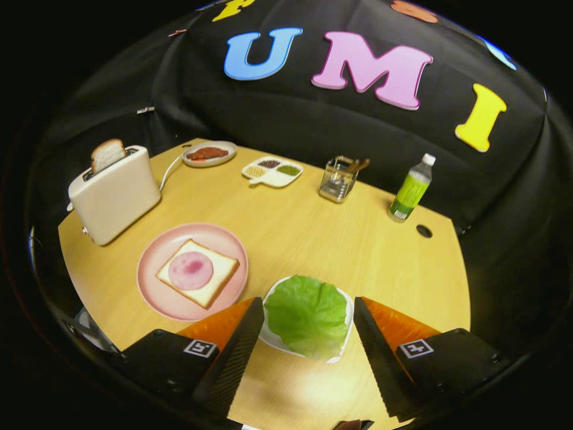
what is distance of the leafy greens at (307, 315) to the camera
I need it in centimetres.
Roughly 24.2 cm
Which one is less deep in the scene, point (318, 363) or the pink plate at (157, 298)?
Point (318, 363)
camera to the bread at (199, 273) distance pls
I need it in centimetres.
Roughly 27.4 cm
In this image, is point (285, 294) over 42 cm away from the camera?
No
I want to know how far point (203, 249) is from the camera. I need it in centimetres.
Roughly 31.4 cm
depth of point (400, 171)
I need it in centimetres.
Roughly 56.7 cm
